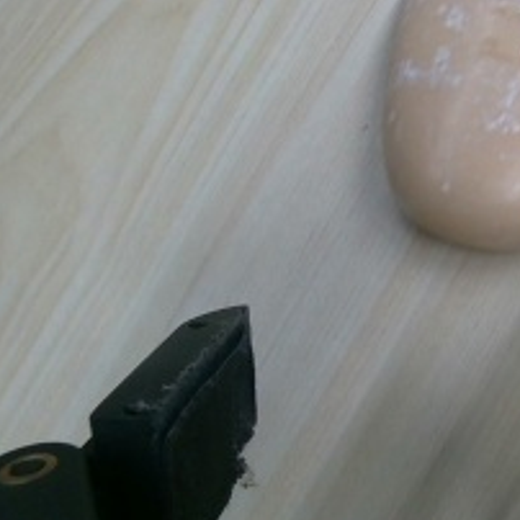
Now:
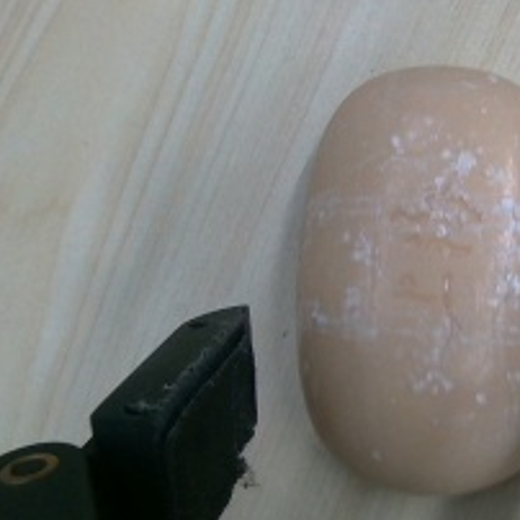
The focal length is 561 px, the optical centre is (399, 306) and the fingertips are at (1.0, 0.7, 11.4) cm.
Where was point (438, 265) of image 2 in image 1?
[519, 34]
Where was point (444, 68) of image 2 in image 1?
out of view
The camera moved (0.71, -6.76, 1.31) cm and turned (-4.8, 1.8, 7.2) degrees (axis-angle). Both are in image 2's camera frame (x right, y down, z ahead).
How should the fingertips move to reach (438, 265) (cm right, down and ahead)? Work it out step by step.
Match in image 1: (519, 34)
Lens distortion: small
Without the rotation = (519, 34) rotated by (4.8, -1.8, -7.2) degrees = (466, -37)
Shift in y = -37 - 265 = -302 px
Pixels from centre = -37 - 306 = -343 px
Depth = (focal length · move down - pixels from centre · move ahead) / shift = (561 · (-6.76) - (-343) · 1.31) / (-302) = (-3792.36 - (-449.33)) / (-302) = -3343.03 / (-302) = 11.1 cm
Right of the camera = (x - centre x) · depth / focal length = (438 - 399) · 11.1 / 561 = 0.8 cm
Down from the camera = (y - centre y) · depth / focal length = (265 - 306) · 11.1 / 561 = -0.8 cm
From the fingertips = (right, down, depth) - fingertips = (0.8, -0.8, 11.1) - (1.0, 0.7, 11.4) = (-0.2, -1.5, -0.3) cm
Between the fingers? maybe
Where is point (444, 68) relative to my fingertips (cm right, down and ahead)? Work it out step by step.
Match in image 1: out of view, so can't triangulate
Estimated depth ≈ 12.3 cm
Right of the camera = (x - centre x) · depth / focal length = (444 - 399) · 12.3 / 561 = 1.0 cm
Down from the camera = (y - centre y) · depth / focal length = (68 - 306) · 12.3 / 561 = -5.2 cm
From the fingertips = (right, down, depth) - fingertips = (1.0, -5.2, 12.3) - (1.0, 0.7, 11.4) = (0.0, -5.9, 0.9) cm
Between the fingers? no
